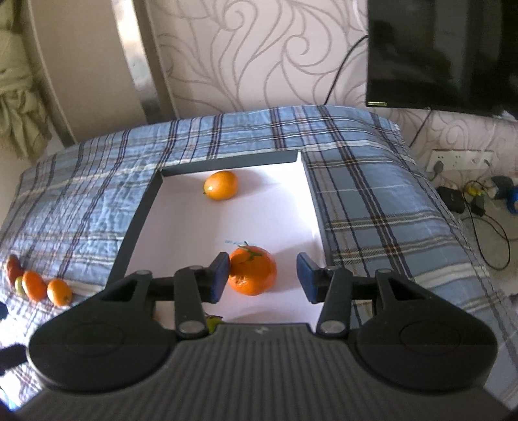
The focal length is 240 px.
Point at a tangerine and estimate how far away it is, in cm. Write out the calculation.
Position in the image: (252, 266)
Opposite edges: (244, 294), (259, 247)
Apparent size = √((259 - 244)² + (294 - 247)²) = 49 px
True size ≈ 3.2 cm
Distance = focal length · true size / apparent size = 240 · 3.2 / 49 = 15.7 cm
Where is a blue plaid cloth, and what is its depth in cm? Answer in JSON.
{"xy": [71, 214], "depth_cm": 29.6}
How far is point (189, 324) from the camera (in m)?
0.056
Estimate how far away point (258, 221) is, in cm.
23.9
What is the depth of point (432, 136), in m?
0.571
